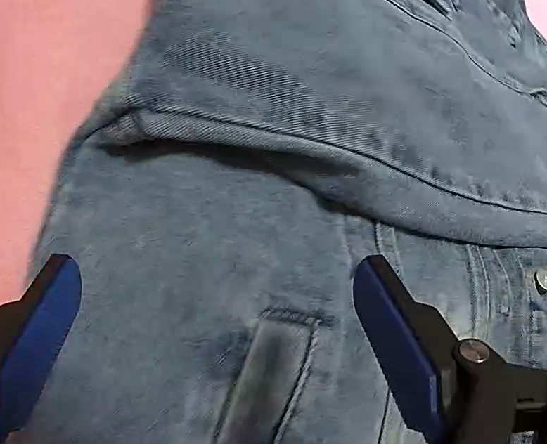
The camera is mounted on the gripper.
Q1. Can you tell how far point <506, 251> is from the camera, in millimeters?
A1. about 230 mm

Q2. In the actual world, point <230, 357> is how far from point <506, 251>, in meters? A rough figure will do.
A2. about 0.18 m

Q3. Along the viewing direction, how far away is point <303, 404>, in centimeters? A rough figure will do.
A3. about 15 cm

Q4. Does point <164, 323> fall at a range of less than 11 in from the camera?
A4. yes

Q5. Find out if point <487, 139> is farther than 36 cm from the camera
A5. no

